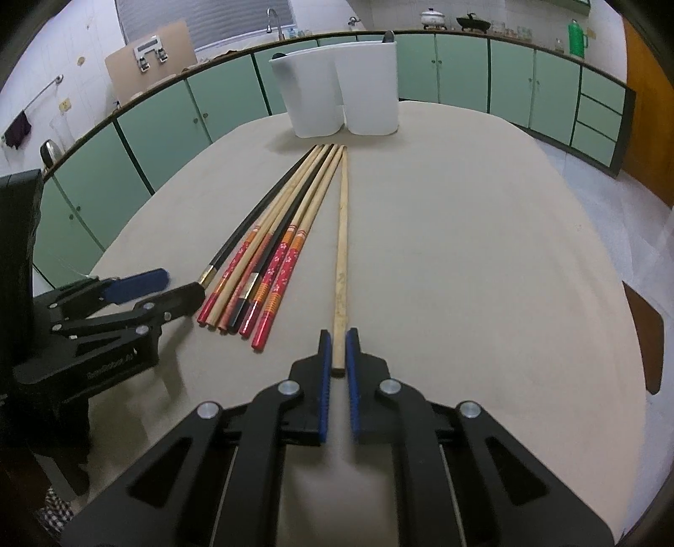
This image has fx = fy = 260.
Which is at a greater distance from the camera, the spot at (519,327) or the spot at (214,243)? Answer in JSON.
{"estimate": "spot at (214,243)"}
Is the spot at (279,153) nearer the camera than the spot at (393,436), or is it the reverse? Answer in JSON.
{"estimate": "spot at (393,436)"}
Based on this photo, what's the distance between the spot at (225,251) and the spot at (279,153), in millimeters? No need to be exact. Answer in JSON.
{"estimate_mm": 175}
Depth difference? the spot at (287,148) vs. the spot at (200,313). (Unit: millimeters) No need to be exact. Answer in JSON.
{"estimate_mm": 151}
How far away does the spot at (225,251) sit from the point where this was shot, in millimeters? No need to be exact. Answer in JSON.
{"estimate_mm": 186}
